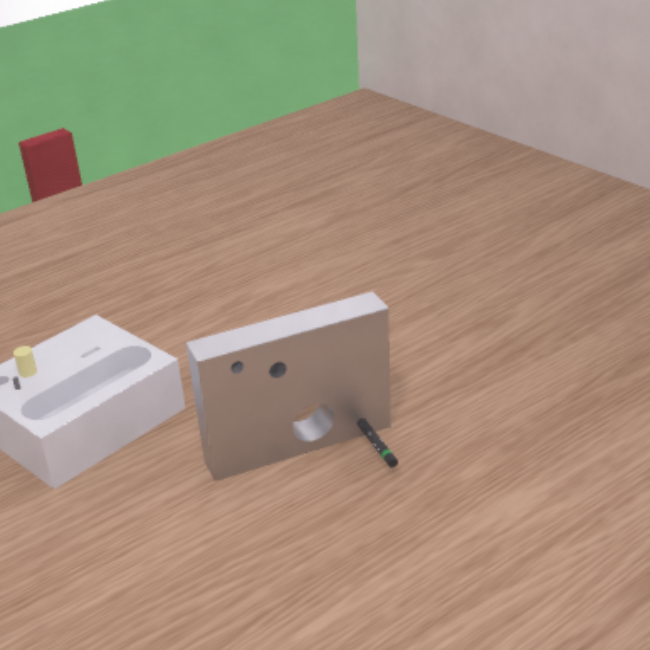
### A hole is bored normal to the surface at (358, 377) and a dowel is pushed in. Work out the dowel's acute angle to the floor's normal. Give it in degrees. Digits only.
90

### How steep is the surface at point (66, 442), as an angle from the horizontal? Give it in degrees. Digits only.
90

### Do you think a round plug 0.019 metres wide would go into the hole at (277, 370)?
Nope

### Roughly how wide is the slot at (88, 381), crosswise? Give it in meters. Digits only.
0.034

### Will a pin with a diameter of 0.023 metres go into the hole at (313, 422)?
Yep

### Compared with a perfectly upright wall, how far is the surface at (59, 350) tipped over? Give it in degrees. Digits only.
90

